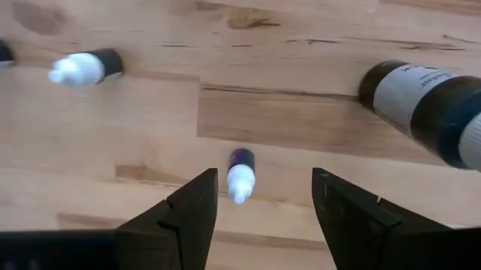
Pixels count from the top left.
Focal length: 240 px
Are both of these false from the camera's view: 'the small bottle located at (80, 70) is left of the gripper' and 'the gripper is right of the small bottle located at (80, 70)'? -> no
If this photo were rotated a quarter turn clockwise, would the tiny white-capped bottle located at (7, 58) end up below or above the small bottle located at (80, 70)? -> above
